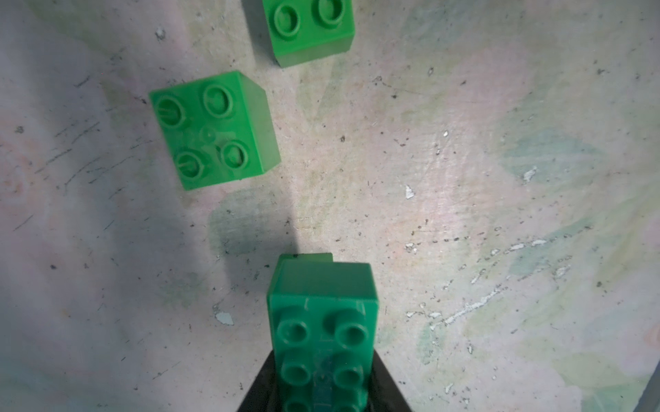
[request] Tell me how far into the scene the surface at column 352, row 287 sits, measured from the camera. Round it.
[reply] Estimated at 7cm.
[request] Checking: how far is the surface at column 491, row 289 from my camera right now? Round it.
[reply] It's about 14cm away.
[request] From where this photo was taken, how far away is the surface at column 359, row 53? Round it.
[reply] The depth is 10cm.
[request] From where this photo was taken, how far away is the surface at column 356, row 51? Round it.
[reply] Somewhere near 10cm.
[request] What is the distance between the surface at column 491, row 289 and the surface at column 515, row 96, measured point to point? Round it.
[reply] approx 10cm
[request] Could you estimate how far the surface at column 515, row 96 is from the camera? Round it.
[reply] Approximately 11cm.
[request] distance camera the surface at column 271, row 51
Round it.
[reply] That's 10cm.
